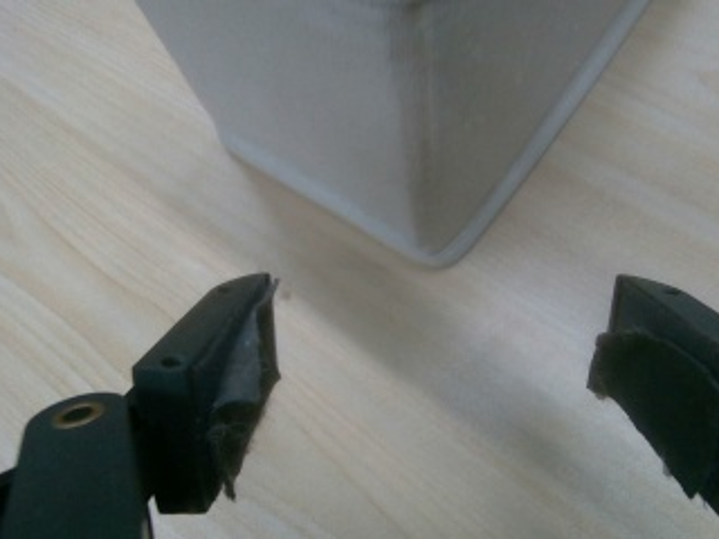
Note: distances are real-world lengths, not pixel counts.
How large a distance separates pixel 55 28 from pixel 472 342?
0.248m

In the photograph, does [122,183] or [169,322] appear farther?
[122,183]

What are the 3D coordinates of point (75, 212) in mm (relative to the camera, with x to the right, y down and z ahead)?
(-108, -22, 194)

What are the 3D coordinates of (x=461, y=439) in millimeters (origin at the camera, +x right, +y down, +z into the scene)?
(29, 48, 136)

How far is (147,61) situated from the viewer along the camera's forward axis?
224 mm

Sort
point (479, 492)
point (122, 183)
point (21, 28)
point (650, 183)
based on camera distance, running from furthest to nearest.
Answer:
point (21, 28), point (122, 183), point (650, 183), point (479, 492)

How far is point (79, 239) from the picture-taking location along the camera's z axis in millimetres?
188

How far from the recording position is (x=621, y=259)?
0.148 metres

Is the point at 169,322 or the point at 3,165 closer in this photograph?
the point at 169,322

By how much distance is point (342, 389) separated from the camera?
0.148 m

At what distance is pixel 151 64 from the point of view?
222 millimetres

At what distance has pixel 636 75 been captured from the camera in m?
0.176

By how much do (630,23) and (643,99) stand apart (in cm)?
3.1

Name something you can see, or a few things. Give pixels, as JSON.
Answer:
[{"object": "bin", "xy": [414, 124]}]

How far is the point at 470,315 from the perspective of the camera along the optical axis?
0.492 feet

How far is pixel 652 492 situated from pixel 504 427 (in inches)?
1.61

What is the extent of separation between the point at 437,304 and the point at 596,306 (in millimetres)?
49

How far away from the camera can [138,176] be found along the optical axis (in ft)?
0.643
